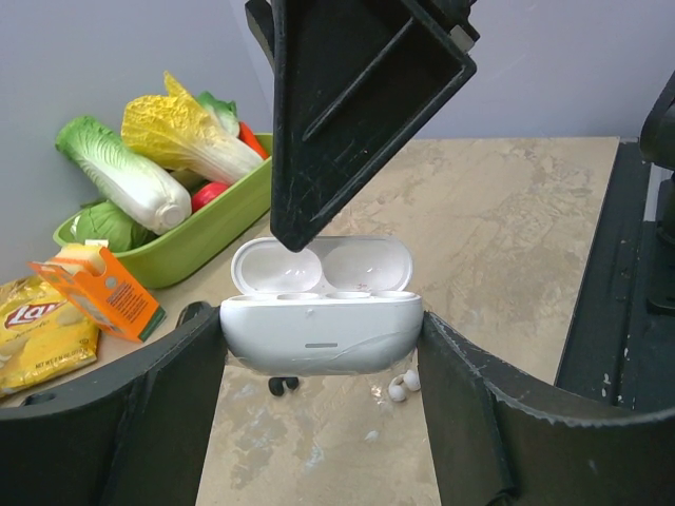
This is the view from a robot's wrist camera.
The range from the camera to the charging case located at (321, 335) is 128 mm.
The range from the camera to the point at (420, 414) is 314 mm.
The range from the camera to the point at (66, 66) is 616 mm.
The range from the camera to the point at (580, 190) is 486 mm.
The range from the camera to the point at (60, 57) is 608 mm.
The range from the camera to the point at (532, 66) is 599 mm.
